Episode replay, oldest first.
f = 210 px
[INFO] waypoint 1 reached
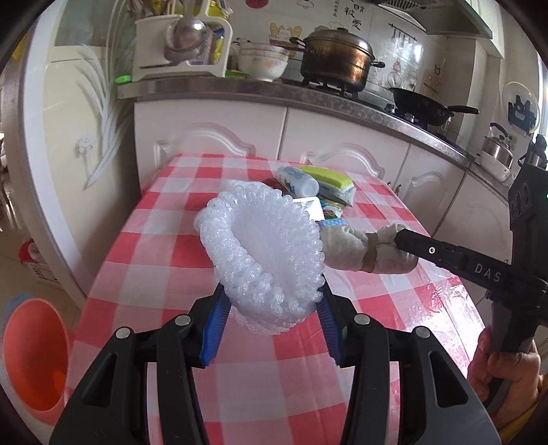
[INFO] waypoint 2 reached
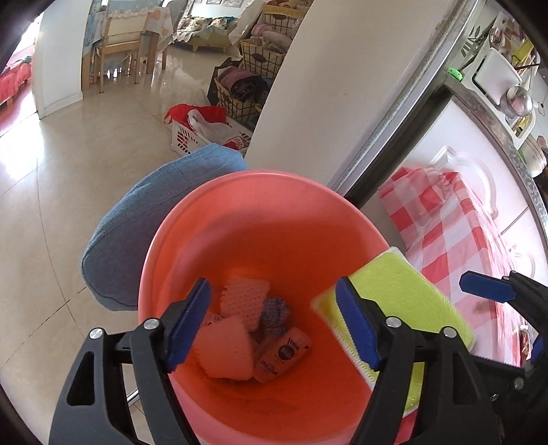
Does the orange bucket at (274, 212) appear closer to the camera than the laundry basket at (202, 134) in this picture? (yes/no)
yes
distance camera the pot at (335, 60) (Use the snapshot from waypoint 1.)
Approximately 20 inches.
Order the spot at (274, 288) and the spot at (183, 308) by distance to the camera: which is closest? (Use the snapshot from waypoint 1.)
I'd say the spot at (274, 288).
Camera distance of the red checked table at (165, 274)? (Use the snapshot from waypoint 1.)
Estimated at 9 inches.
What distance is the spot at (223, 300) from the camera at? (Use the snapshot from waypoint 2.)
Depth: 9 inches.
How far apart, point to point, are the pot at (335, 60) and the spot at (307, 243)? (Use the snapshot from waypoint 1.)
Somewhere around 28 inches.
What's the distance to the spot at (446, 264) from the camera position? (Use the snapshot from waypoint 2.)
Estimated at 9 inches.
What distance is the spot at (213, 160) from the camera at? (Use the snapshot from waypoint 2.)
Roughly 9 inches from the viewpoint.
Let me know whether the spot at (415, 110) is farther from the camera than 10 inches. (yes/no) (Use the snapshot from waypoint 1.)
yes
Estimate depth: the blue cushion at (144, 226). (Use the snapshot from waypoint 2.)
Somewhere near 6 inches.
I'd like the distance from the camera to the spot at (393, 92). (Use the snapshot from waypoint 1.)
About 27 inches from the camera.
